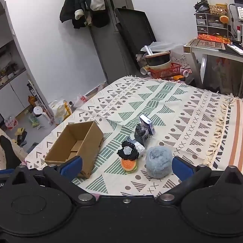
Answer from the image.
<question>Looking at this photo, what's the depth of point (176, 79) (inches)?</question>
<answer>Approx. 29.7 inches.</answer>
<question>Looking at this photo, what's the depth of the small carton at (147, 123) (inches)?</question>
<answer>Approx. 17.6 inches.</answer>
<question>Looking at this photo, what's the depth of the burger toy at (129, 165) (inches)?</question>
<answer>Approx. 15.5 inches.</answer>
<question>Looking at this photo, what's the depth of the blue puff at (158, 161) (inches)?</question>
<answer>Approx. 13.5 inches.</answer>
